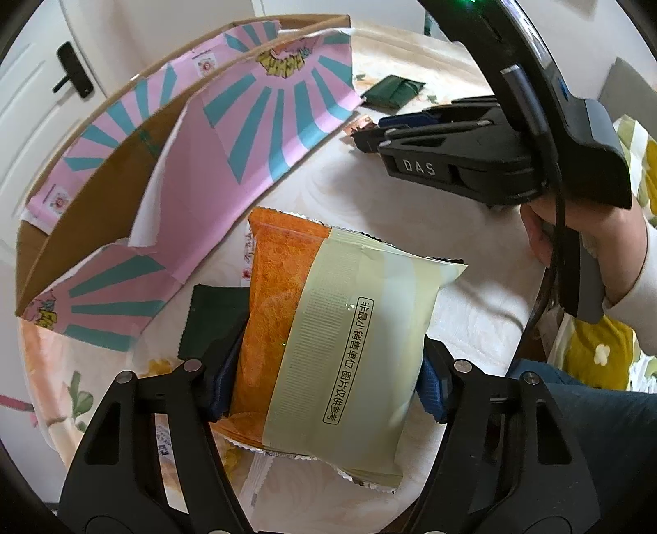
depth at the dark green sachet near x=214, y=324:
14.0cm.
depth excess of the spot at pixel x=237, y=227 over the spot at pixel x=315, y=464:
7.3cm.
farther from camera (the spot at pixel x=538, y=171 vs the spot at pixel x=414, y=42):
The spot at pixel x=414, y=42.
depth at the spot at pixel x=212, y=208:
15.0cm.
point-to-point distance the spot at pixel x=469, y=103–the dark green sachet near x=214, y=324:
23.0cm.
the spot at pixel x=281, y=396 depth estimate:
7.1cm.
